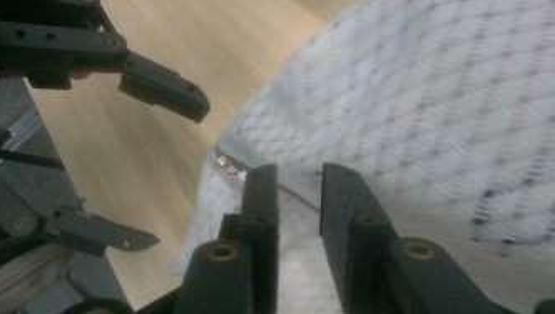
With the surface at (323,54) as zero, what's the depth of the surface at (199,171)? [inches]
3.4 inches.
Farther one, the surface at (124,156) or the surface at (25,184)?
The surface at (25,184).
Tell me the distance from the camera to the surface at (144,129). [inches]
9.1 inches.
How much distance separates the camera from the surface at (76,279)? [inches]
10.3 inches.
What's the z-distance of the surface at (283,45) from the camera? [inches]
8.8 inches.
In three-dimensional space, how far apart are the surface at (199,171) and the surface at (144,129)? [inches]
2.1 inches.
